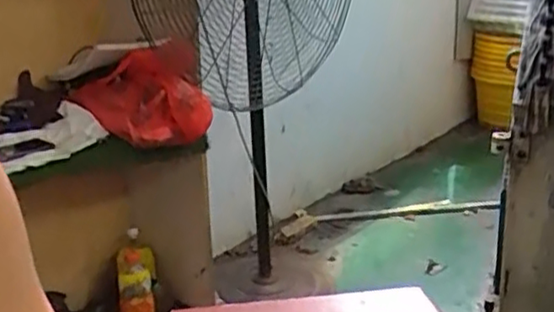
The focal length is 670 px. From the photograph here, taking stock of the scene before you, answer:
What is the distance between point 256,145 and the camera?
1958 millimetres

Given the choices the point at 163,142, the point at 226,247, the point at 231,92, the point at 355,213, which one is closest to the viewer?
the point at 163,142

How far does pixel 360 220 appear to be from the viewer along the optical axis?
2.648 m

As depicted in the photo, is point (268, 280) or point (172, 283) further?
point (268, 280)

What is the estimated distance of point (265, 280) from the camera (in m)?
2.071

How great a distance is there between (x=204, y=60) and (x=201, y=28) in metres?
0.089

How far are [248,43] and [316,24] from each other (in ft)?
0.765

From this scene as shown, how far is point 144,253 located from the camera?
181.6cm

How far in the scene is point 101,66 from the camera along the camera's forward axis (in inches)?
63.02

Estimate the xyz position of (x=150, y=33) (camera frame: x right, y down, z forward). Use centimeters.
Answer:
(-28.4, -27.5, 149.8)

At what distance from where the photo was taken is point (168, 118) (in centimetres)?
146.2

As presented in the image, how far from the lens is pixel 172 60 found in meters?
1.465

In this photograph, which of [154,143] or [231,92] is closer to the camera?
[154,143]

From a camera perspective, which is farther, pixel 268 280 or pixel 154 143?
pixel 268 280

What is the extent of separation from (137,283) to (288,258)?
26.69 inches

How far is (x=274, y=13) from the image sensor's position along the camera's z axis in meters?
1.752

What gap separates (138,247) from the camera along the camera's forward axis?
1.845 metres

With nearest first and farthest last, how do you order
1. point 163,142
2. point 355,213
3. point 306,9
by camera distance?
point 163,142 < point 306,9 < point 355,213

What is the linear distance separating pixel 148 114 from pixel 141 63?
0.408ft

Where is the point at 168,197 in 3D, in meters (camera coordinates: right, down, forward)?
(-0.289, 0.110, 1.786)

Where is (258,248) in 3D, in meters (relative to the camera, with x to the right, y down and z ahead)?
(-0.061, 0.299, 2.165)

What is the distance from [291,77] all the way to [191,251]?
552 mm

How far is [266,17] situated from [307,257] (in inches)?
36.10
